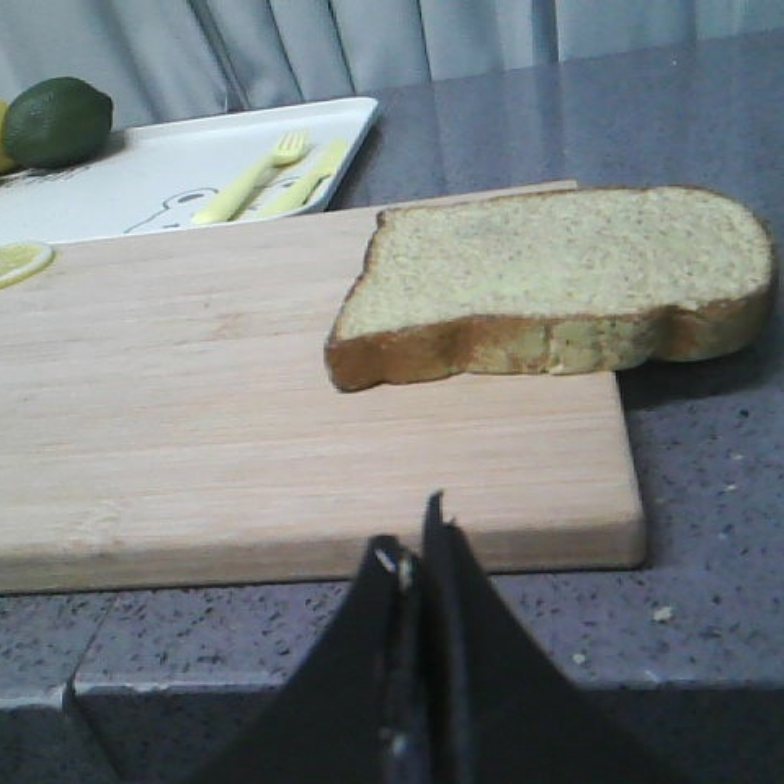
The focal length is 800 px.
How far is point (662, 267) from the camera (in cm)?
26.4
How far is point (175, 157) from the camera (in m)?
0.619
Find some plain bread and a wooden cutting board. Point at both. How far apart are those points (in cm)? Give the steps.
Plain bread: at (564, 286), depth ≈ 26.3 cm
Wooden cutting board: at (214, 409), depth ≈ 26.6 cm
Offset across the image ≈ 12.2 cm
Depth offset = 26.6 - 26.3 = 0.3 cm
Straight-line distance = √(offset across the image² + depth offset²) = √(12.2² + 0.3²) = 12.2 cm
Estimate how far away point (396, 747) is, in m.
0.068
